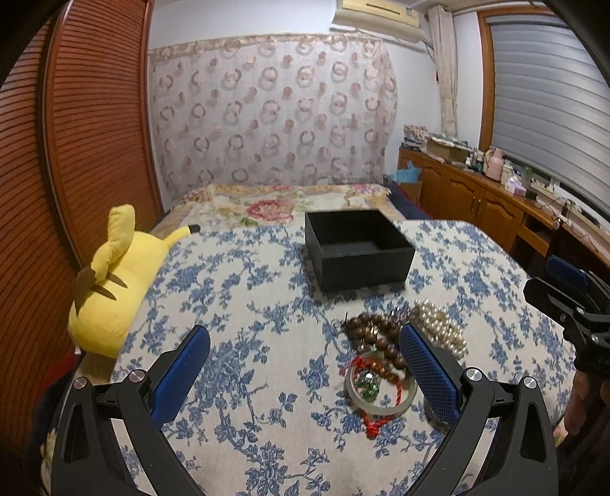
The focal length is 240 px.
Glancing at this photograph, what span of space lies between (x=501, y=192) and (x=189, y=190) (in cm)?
255.8

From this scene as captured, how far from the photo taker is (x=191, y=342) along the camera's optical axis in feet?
0.298

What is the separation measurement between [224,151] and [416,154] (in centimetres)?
176.8

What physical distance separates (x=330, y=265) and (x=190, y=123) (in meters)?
2.140

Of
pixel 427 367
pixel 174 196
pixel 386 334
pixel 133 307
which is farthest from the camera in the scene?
pixel 174 196

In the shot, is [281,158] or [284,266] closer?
[284,266]

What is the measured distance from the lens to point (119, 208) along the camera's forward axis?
45.4cm

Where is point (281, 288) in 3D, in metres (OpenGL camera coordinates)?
(-0.030, -0.038, -0.306)

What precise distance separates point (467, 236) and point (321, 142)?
6.185 ft

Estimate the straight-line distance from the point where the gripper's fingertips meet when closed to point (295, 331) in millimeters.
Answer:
127

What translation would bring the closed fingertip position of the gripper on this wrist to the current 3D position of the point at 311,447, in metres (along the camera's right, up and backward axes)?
(0.006, -0.118, -0.016)

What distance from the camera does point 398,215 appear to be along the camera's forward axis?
1.183m

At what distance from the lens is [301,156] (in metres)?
2.045

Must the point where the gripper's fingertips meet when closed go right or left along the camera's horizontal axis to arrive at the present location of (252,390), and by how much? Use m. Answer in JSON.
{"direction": "left", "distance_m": 0.048}

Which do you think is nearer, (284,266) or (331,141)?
(284,266)

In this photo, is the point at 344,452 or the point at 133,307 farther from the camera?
the point at 133,307

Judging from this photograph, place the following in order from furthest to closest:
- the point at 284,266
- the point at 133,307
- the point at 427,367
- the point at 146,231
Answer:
the point at 146,231 → the point at 133,307 → the point at 284,266 → the point at 427,367

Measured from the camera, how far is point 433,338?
227mm

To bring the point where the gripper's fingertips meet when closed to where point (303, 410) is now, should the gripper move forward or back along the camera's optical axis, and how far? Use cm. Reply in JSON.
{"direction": "forward", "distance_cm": 4.5}

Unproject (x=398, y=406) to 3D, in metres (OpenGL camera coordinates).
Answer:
(0.084, -0.130, -0.167)

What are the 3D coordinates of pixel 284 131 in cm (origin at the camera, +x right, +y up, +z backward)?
(-18.2, 115.2, -188.9)

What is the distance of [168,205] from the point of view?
2.059 meters

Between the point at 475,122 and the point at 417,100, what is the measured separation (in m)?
0.673

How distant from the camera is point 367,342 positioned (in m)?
0.221

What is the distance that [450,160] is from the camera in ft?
4.829

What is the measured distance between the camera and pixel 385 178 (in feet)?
6.645

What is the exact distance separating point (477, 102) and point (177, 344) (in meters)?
2.465
